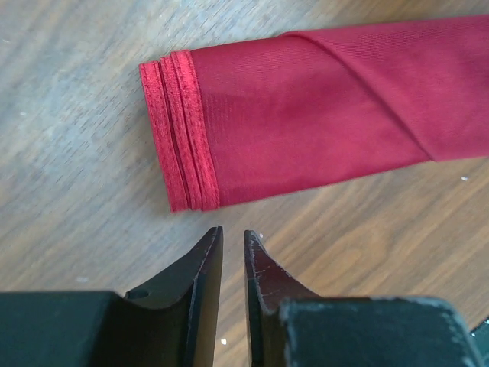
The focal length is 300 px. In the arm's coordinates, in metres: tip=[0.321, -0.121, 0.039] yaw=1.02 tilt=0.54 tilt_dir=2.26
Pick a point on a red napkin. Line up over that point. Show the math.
Red napkin: pixel (294, 111)
Spot straight below the gripper: (226, 213)
Offset right in the image ≈ 0.033 m
Offset up in the image ≈ 0.059 m
Image right, in the arm's axes = (cos(yaw), sin(yaw)) = (cos(1.02), sin(1.02)) = (0.523, 0.852)
Image up, in the arm's axes = (-sin(yaw), cos(yaw)) = (-0.852, 0.523)
Move = offset right * image right + offset up * image up = 0.033 * (0.523, 0.852) + 0.059 * (-0.852, 0.523) = (-0.033, 0.059) m
New position = tip + move = (0.321, -0.121) + (-0.033, 0.059) = (0.288, -0.062) m
Length of the move = sqrt((-0.033)^2 + 0.059^2) = 0.068 m
Already lined up (within 0.02 m)? 0.068 >= 0.02, so no
